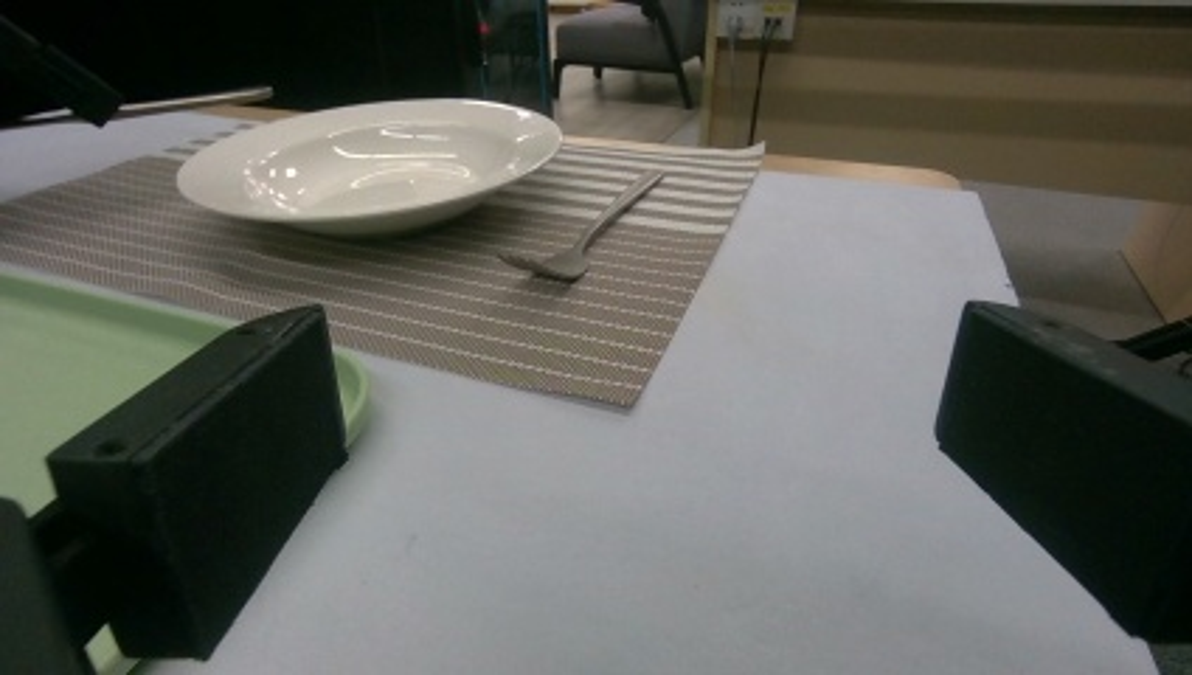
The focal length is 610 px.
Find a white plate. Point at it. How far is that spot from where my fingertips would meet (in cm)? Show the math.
Where the fingertips would meet: pixel (643, 373), depth ~ 11.2 cm
White plate: pixel (366, 170), depth ~ 40.3 cm
Ahead = object depth - fingertip depth = 40.3 - 11.2 = 29.1 cm
Right of the fingertips ~ -16.0 cm
Down from the fingertips ~ -11.7 cm
Distance = sqrt(ahead**2 + right**2 + down**2) = sqrt(29.1**2 + (-16.0)**2 + (-11.7)**2) = 35.2 cm
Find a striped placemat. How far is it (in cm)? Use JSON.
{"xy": [428, 305], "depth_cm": 27.4}
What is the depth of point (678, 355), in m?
0.240
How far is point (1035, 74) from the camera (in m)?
1.246
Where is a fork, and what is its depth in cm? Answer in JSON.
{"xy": [563, 265], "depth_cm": 30.4}
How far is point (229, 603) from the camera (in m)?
0.067
